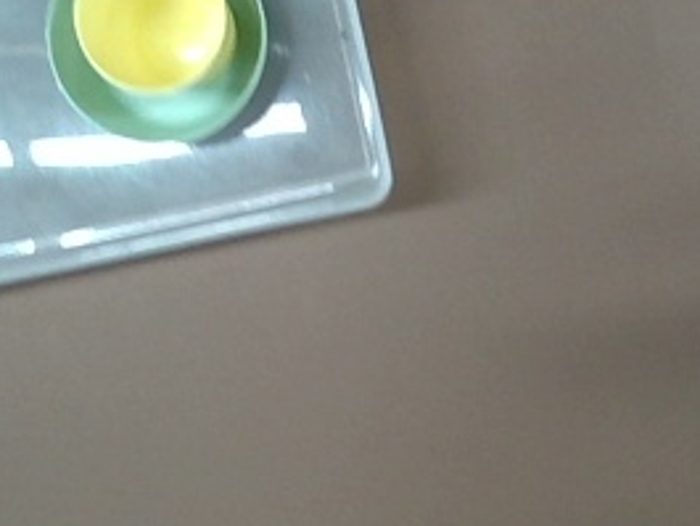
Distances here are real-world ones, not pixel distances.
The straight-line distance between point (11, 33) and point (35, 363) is 7.7 inches.
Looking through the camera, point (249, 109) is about 23.8 inches away.
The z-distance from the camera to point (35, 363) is 24.8 inches.
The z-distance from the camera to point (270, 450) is 24.5 inches.
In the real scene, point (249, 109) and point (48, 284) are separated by 6.2 inches, point to point.
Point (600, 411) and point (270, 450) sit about 7.8 inches from each other.
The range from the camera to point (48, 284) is 24.6 inches.
